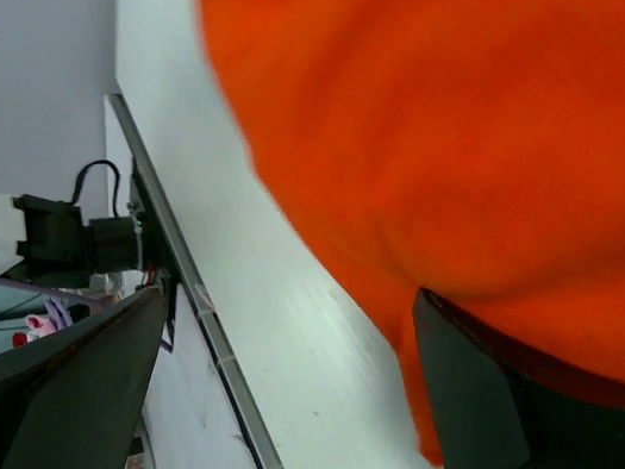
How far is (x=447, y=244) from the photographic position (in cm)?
11.8

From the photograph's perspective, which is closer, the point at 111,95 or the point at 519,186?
the point at 519,186

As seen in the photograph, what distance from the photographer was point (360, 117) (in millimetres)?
141

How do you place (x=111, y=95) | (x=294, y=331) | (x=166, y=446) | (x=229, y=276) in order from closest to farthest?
(x=294, y=331)
(x=229, y=276)
(x=166, y=446)
(x=111, y=95)

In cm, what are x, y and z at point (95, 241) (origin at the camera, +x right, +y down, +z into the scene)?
(-22.5, 0.7, 48.1)

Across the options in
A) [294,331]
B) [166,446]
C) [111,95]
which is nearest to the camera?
[294,331]

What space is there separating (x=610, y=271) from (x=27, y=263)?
1.556 feet

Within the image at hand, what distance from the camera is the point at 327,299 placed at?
21.9 cm

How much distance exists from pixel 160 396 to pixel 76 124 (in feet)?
1.420

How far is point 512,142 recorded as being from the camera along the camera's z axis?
4.13 inches

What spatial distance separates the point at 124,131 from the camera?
2.011 ft

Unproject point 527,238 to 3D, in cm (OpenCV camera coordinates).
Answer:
(4.6, 0.1, 10.0)

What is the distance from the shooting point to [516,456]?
0.254ft

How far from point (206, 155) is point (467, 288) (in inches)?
10.90

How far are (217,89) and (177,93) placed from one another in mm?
103

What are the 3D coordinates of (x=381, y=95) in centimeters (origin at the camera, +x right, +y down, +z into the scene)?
(2.0, -3.9, 13.3)

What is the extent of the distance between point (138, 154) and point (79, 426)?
0.511 m

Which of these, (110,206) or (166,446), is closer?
(166,446)

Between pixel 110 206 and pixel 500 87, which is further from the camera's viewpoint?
pixel 110 206

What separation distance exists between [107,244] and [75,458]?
432mm

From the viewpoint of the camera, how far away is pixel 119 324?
113 millimetres

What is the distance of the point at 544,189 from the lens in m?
0.098

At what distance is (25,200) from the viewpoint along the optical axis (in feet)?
1.444
